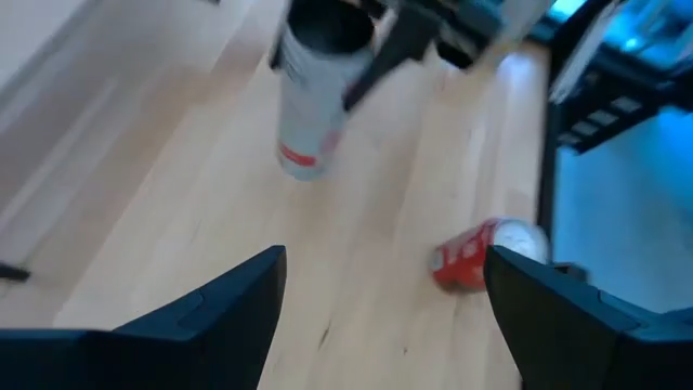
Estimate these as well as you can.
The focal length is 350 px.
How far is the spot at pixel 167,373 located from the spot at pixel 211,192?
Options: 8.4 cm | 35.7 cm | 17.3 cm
35.7 cm
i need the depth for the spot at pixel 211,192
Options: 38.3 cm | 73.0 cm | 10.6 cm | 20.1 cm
38.3 cm
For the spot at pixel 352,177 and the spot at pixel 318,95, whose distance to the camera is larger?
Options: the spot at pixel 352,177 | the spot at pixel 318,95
the spot at pixel 352,177
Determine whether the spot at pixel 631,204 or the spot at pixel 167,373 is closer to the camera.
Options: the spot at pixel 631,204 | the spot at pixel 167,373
the spot at pixel 167,373
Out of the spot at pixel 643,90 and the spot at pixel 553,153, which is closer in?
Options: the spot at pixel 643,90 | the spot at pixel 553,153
the spot at pixel 553,153
